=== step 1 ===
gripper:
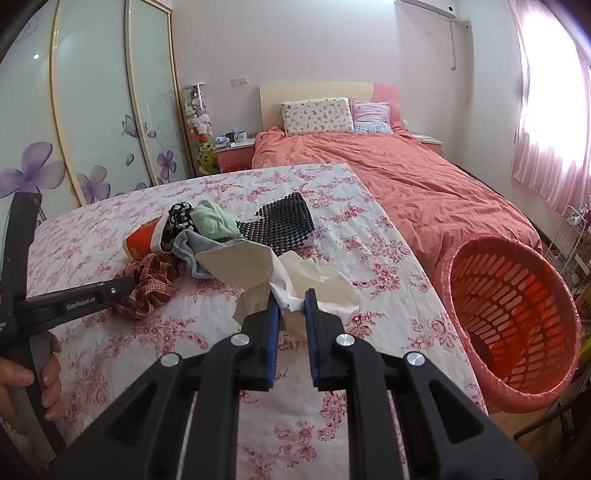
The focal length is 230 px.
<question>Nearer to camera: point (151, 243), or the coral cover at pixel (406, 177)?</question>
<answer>Point (151, 243), it seems.</answer>
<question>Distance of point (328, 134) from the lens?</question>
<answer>The camera is 193.6 cm from point (328, 134).</answer>
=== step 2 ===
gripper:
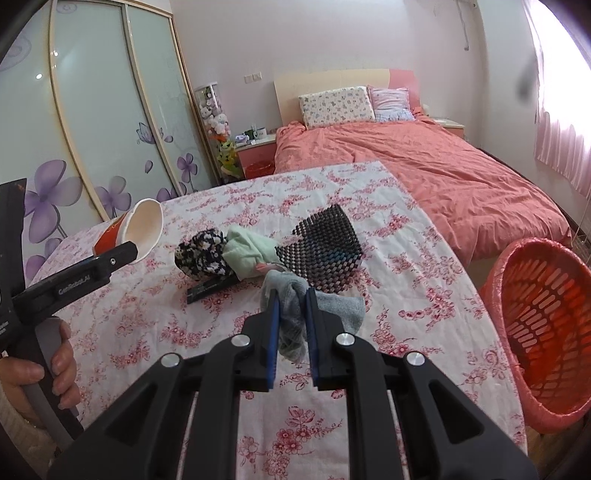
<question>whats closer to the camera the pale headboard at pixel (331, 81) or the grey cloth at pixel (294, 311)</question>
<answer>Should be the grey cloth.</answer>
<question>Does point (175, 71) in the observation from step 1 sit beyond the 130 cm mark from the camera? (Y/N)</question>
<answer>Y</answer>
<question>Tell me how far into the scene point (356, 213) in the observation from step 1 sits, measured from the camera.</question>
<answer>32.5 cm, roughly.</answer>
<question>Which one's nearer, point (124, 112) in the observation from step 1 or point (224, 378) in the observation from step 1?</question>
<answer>Should be point (224, 378) in the observation from step 1.</answer>
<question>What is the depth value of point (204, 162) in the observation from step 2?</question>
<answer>Maybe 225.5 cm.</answer>
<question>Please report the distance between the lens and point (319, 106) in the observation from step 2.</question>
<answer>185.9 cm.</answer>
